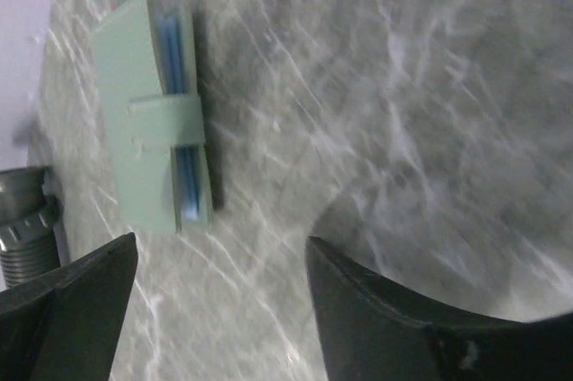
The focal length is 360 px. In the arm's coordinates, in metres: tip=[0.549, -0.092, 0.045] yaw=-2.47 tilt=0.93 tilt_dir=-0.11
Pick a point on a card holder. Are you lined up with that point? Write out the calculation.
Card holder: pixel (153, 120)
Going straight down, the gripper lands at: (264, 226)
Offset right in the picture ≈ -0.040 m
Offset up in the picture ≈ 0.048 m
Picture right, in the arm's axes = (cos(yaw), sin(yaw)) = (cos(-2.47), sin(-2.47)) = (-0.783, -0.622)
Picture up, in the arm's axes = (-sin(yaw), cos(yaw)) = (0.622, -0.783)
Move = offset right * picture right + offset up * picture up = -0.040 * (-0.783, -0.622) + 0.048 * (0.622, -0.783) = (0.061, -0.013) m
Target = tip + move = (0.549, -0.092) + (0.061, -0.013) = (0.610, -0.105) m
Length of the move = sqrt(0.061^2 + (-0.013)^2) = 0.062 m
Lined up (within 0.02 m)? 0.062 >= 0.02, so no
